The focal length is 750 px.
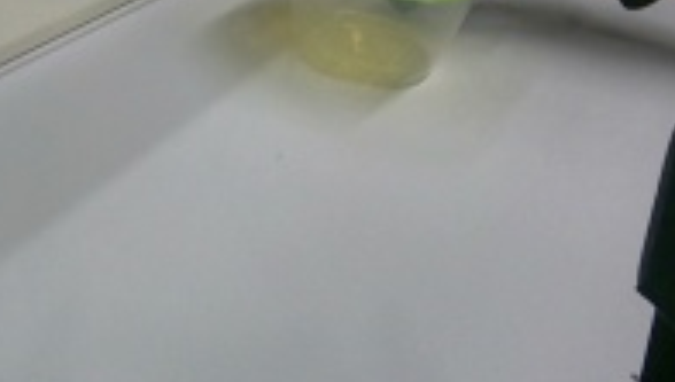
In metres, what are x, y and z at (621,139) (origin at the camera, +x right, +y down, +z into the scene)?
(0.131, -0.025, 0.376)

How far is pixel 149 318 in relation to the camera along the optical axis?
0.761ft

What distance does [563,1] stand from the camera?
49.3 centimetres

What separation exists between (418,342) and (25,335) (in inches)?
4.82

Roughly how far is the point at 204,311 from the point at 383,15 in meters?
0.173

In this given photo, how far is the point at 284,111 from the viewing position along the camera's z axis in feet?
1.103

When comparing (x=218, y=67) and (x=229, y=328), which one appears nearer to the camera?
(x=229, y=328)

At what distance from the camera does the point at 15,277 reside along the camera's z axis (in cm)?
23.1

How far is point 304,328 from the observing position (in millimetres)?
244

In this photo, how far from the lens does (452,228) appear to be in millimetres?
298

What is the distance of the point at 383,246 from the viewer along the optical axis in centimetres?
28.2

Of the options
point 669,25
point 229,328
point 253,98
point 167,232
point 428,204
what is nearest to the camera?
point 229,328

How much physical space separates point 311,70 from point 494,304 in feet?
0.502

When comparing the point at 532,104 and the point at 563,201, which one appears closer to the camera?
the point at 563,201

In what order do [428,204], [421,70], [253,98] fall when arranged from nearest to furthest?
[428,204] → [253,98] → [421,70]

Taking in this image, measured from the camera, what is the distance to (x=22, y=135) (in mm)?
285

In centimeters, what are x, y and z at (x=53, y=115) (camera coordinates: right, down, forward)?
(-11.9, -3.1, 29.9)

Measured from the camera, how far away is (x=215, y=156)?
301 millimetres

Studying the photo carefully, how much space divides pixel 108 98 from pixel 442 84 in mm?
167

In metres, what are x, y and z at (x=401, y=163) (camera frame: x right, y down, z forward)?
(0.025, -0.012, 0.324)

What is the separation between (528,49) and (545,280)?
0.607 feet

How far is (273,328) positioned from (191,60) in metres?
0.164

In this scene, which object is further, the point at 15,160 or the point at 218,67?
the point at 218,67
